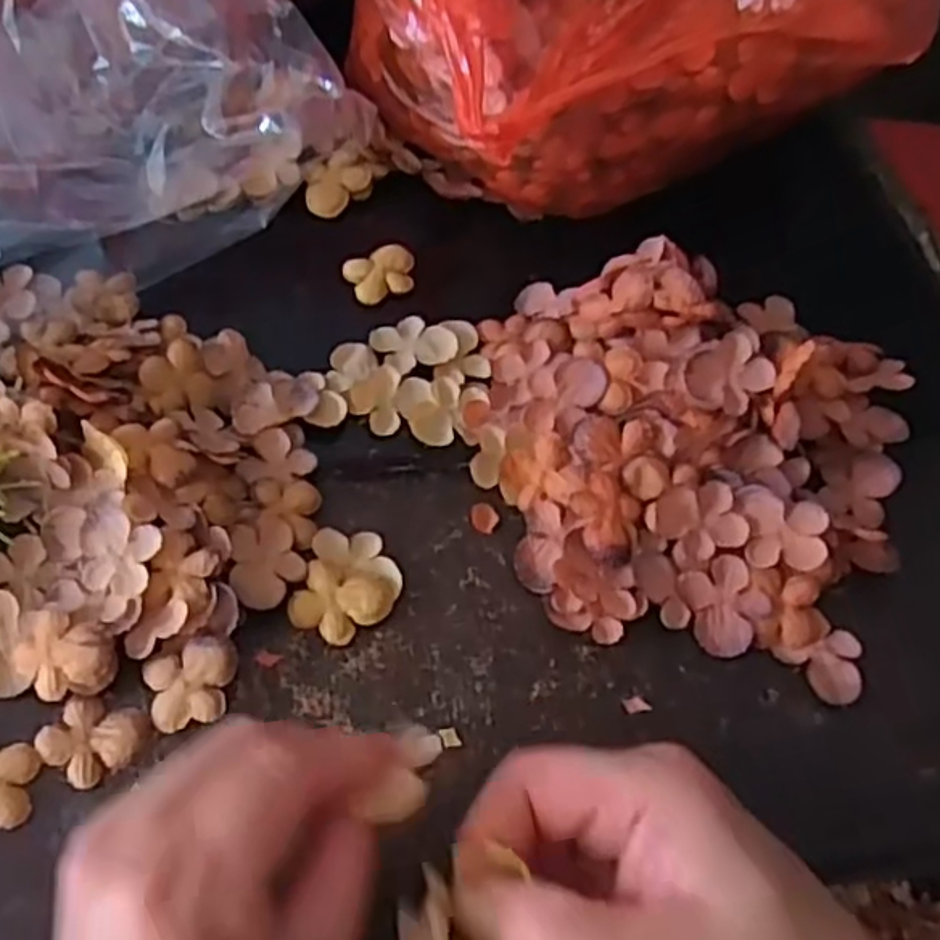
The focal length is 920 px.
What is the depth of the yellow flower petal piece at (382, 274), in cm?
44.7
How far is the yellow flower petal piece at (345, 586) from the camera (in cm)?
36.2
